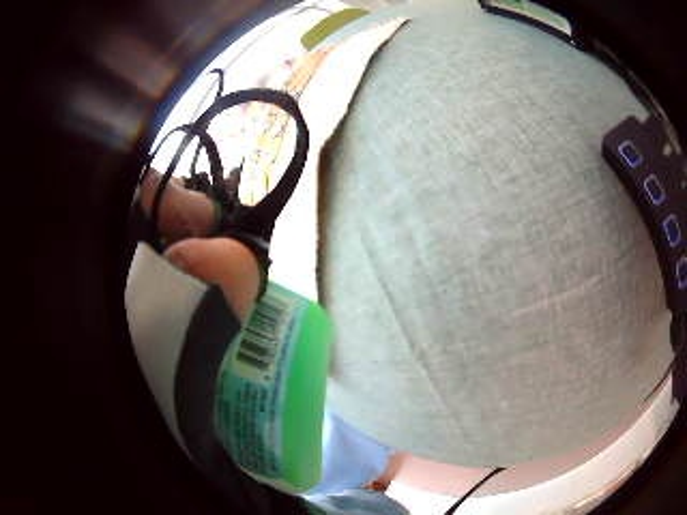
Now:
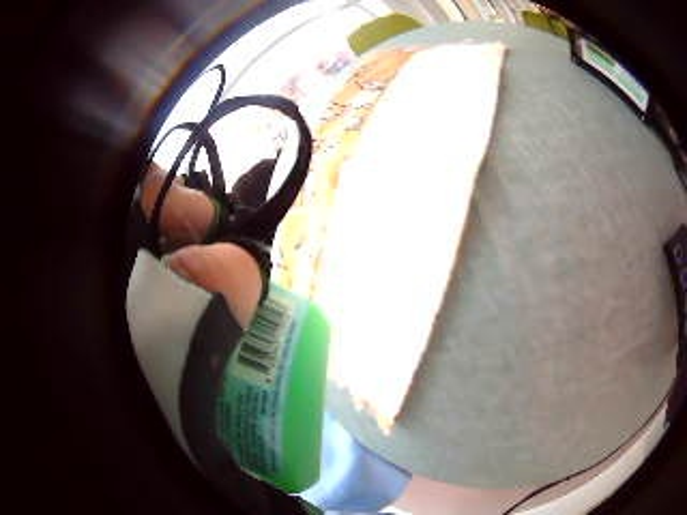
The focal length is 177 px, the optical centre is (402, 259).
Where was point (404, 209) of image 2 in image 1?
[300, 190]
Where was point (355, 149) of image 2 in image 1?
[280, 150]
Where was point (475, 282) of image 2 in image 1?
[342, 236]
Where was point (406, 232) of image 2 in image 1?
[301, 208]
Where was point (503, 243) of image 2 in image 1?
[356, 197]
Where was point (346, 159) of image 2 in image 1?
[276, 160]
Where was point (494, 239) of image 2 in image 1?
[350, 196]
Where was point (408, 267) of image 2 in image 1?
[303, 234]
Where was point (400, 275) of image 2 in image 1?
[301, 242]
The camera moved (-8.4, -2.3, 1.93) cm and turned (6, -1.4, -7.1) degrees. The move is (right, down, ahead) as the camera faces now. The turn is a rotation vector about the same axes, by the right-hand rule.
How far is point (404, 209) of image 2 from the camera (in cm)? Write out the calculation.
Same point in image 1: (300, 190)
Lens distortion: too large to triangulate
Depth by eye ≈ 12.5 cm
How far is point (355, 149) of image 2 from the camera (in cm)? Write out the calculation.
Same point in image 1: (280, 150)
Lens distortion: too large to triangulate
Depth by eye ≈ 15.9 cm
